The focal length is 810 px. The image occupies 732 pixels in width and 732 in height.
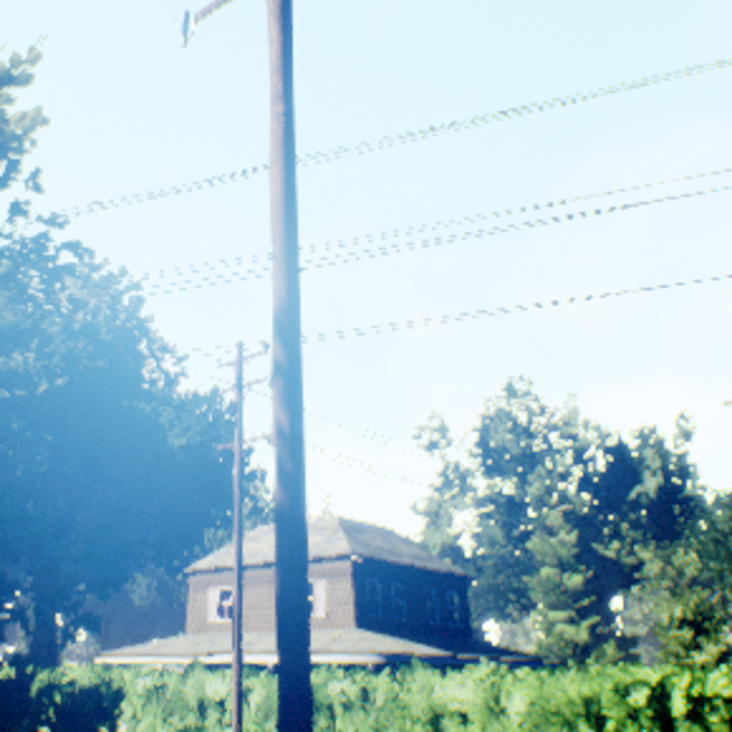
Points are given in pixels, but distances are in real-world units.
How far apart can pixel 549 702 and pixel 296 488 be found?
14960 millimetres

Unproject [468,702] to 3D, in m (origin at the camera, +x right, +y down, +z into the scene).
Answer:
(1.99, 7.37, 19.71)

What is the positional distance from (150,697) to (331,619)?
42.8 ft

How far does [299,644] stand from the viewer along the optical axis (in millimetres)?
5401

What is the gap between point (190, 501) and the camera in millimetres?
60150

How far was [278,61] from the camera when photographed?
7.00 m

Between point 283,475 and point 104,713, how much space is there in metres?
36.0

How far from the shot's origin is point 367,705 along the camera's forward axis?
20922 mm

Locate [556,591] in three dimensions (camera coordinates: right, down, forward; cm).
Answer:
(1598, 1968, 7973)

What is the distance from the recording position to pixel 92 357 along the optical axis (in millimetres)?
62953

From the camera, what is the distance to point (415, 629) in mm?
40164

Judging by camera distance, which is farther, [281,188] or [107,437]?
[107,437]

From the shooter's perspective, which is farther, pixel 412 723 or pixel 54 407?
pixel 54 407

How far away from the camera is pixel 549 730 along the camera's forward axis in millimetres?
18557

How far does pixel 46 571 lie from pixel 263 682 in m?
51.9

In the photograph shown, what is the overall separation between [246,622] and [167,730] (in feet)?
50.8

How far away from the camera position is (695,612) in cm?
5536

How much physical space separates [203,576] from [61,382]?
21.9m

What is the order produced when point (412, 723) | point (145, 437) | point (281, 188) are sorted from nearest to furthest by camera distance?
1. point (281, 188)
2. point (412, 723)
3. point (145, 437)

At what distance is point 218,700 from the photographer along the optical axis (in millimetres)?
24054

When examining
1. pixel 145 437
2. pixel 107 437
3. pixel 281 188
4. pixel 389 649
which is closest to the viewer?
pixel 281 188

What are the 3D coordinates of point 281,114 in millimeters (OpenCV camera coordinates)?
(-771, -2200, 6795)
